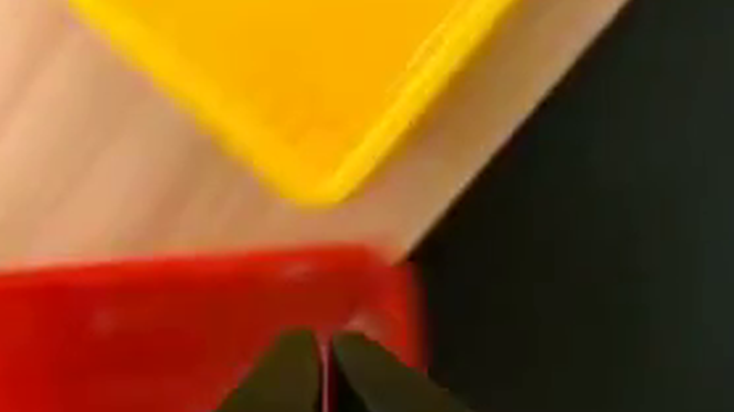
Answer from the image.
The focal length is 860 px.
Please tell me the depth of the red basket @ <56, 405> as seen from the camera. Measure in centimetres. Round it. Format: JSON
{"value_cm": 25}
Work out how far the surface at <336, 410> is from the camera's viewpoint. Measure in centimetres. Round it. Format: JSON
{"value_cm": 9}
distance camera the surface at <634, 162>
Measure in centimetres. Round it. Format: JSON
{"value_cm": 27}
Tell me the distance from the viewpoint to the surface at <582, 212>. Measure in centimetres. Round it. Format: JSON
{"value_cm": 27}
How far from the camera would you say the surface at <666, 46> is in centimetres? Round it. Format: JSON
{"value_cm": 26}
